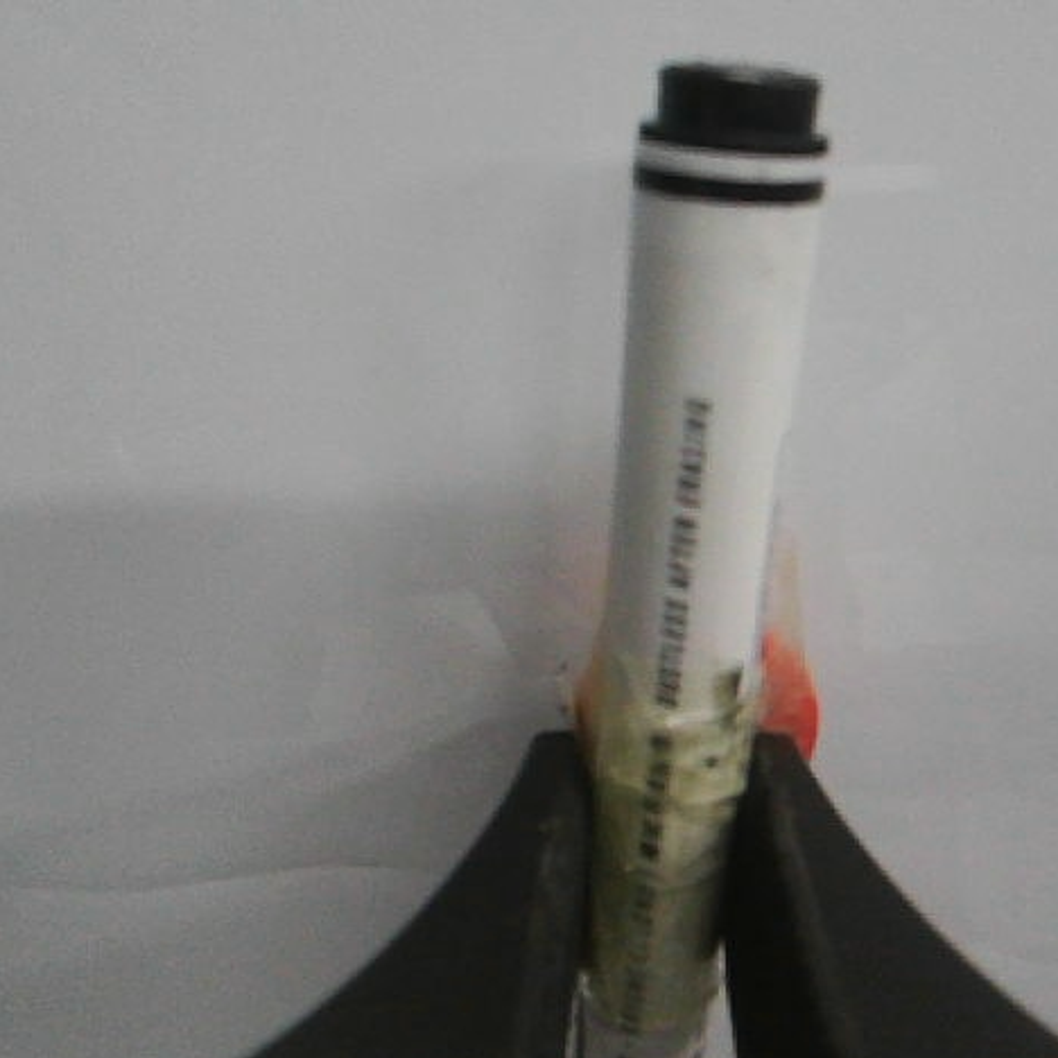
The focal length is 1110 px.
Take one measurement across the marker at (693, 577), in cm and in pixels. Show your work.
True span ≈ 1.3 cm
Edges: (609, 569), (765, 585)
Apparent span = √((765 - 609)² + (585 - 569)²) = 157 px
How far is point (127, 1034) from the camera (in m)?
0.154
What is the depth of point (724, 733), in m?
0.093
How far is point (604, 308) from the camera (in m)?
0.146
